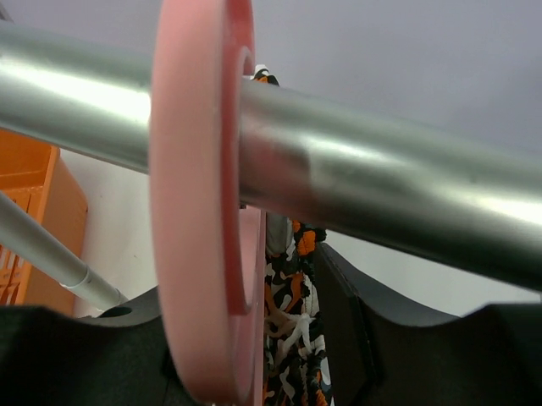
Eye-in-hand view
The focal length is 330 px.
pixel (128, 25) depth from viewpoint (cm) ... 56.2
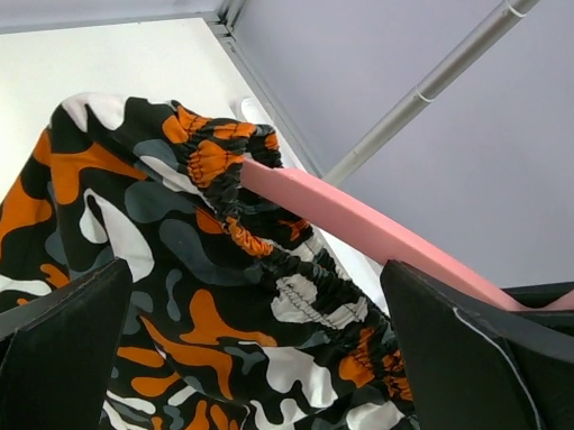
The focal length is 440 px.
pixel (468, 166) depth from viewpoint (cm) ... 57.5
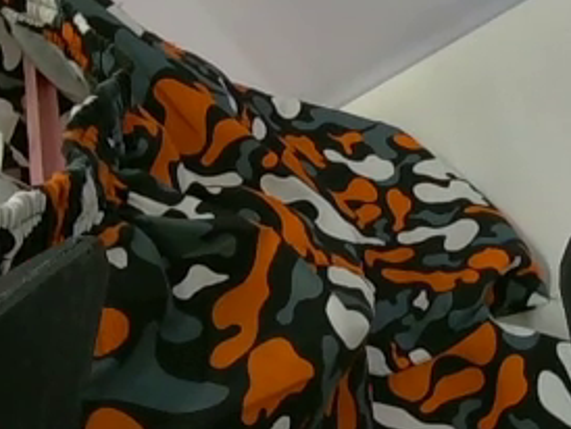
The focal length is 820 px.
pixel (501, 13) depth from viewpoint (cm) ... 73.8
